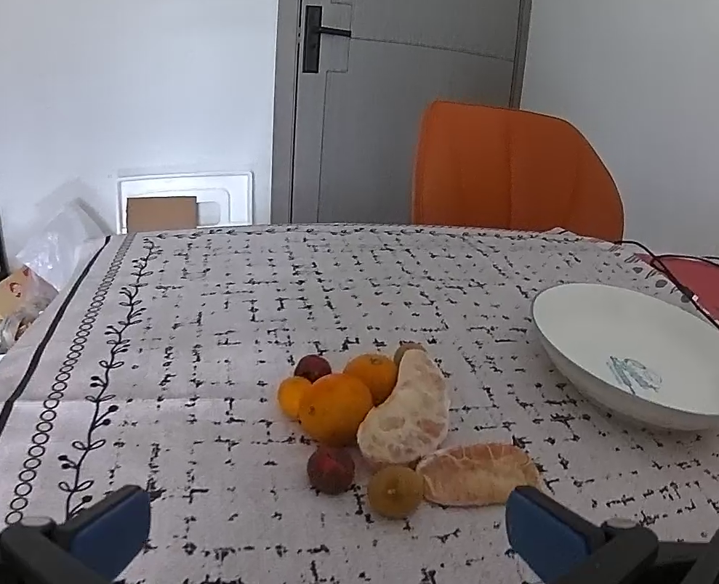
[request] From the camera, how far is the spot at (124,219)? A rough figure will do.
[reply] I'd say 171 centimeters.
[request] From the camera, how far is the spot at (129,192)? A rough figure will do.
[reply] I'd say 171 centimeters.
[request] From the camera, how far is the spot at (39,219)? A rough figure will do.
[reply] I'd say 168 centimeters.
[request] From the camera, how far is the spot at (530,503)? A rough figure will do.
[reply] I'd say 11 centimeters.
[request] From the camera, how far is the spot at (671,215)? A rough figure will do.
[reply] I'd say 119 centimeters.
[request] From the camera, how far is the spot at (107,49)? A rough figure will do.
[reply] I'd say 151 centimeters.
